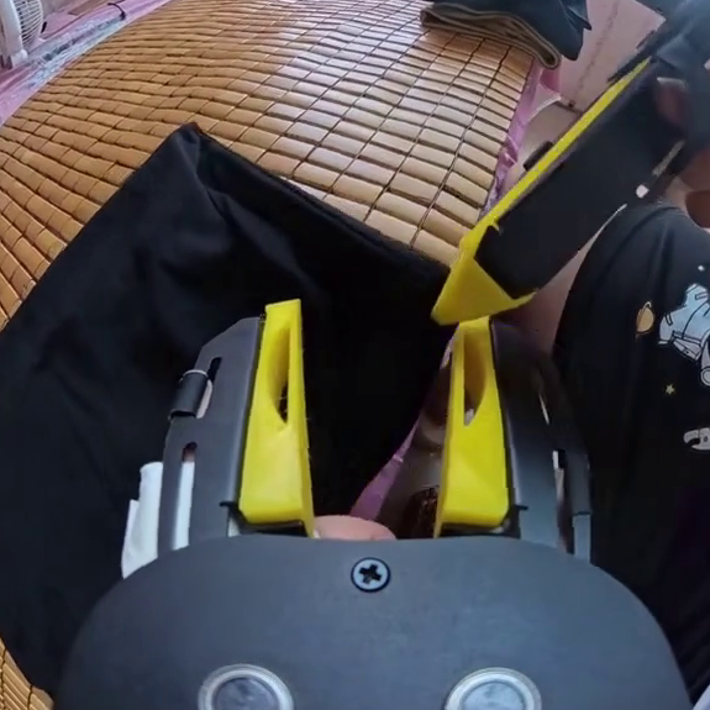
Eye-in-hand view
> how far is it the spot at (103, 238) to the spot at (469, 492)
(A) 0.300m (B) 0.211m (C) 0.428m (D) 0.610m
A
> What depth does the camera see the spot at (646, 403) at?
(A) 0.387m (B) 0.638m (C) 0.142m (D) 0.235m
C
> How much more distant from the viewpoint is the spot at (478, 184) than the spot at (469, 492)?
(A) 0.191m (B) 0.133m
A
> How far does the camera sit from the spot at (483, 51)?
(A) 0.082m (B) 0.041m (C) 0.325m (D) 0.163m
C
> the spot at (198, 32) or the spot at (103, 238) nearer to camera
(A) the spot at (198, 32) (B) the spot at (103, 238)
B
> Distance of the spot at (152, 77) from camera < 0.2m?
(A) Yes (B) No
B
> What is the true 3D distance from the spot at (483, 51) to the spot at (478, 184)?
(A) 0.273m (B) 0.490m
A
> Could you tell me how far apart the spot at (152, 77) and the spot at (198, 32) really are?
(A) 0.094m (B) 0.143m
B
